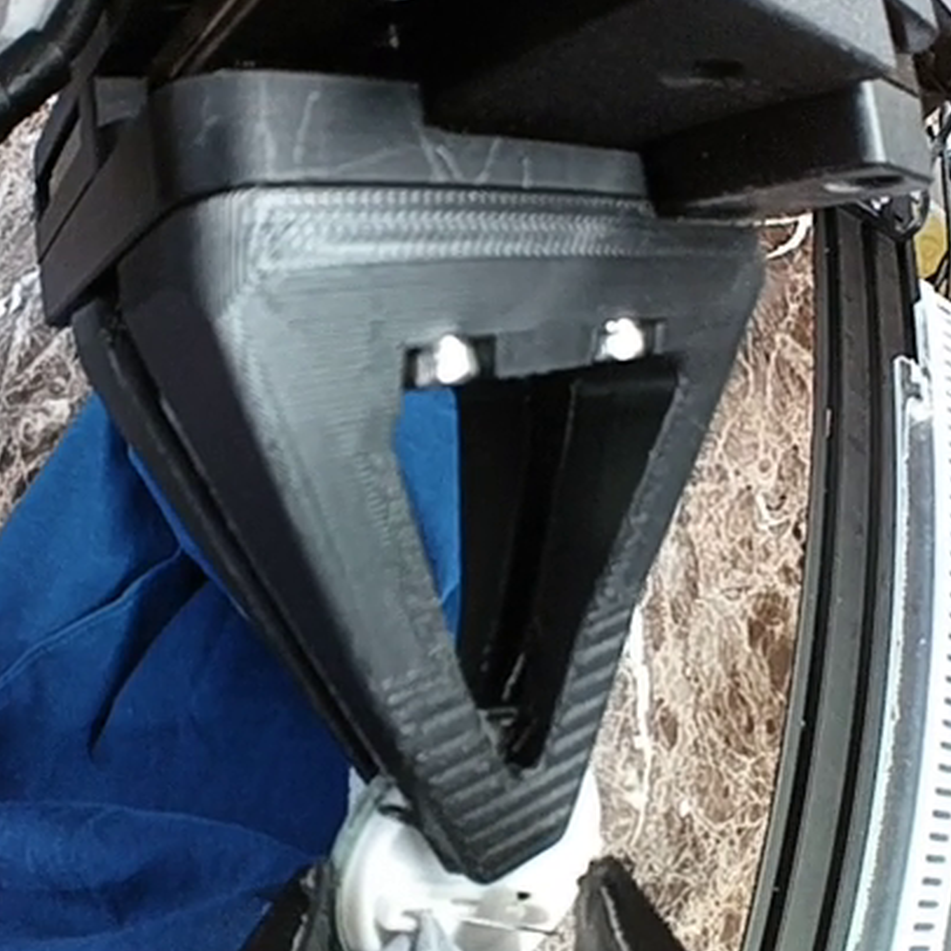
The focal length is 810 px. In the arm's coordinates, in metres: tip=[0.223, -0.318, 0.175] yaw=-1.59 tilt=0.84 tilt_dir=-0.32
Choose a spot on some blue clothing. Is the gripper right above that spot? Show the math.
Blue clothing: pixel (137, 776)
Where the gripper would land: (460, 895)
Error right in the picture ≈ -0.051 m
Error up in the picture ≈ 0.012 m
Picture right, in the arm's axes = (cos(yaw), sin(yaw)) = (cos(-1.59), sin(-1.59)) = (-0.019, -1.000)
Picture up, in the arm's axes = (-sin(yaw), cos(yaw)) = (1.000, -0.019)
Move = error right × picture right + error up × picture up = -0.051 × (-0.019, -1.000) + 0.012 × (1.000, -0.019) = (0.013, 0.051) m
Goal = tip + move = (0.223, -0.318) + (0.013, 0.051) = (0.236, -0.267) m
Distance to move = √(0.013² + 0.051²) = 0.053 m
Lined up (within 0.02 m)? 0.053 ≥ 0.02, so no
